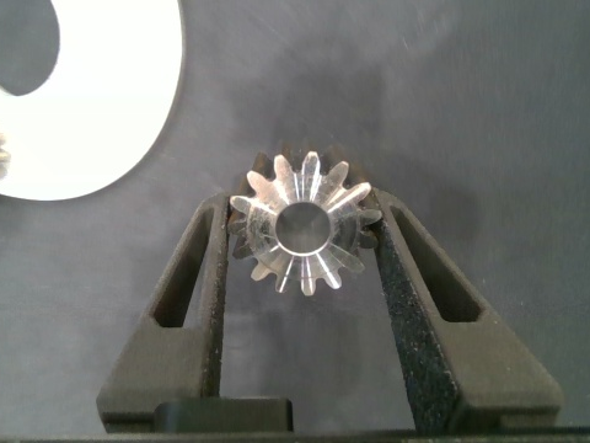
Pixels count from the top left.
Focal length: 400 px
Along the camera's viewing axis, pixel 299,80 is six inches out.
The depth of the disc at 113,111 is six inches.
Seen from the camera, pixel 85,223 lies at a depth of seven inches.
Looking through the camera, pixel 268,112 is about six inches away.
